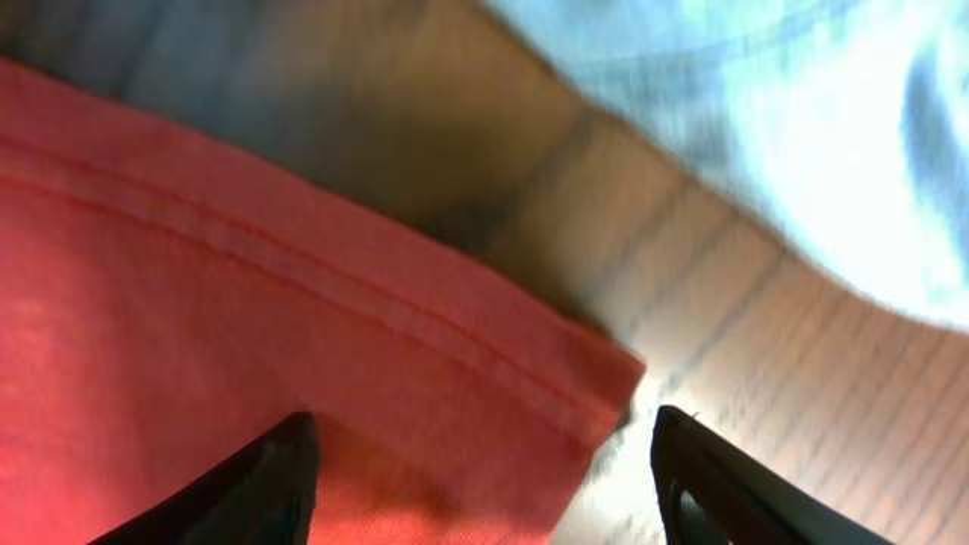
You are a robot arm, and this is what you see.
To drag the blue-grey cloth at column 789, row 120 toward the centre of the photo, which way should it be pulled, left or right?

Left.

Is the right half of the image free of the part of the T-shirt at column 227, row 333?

Yes.

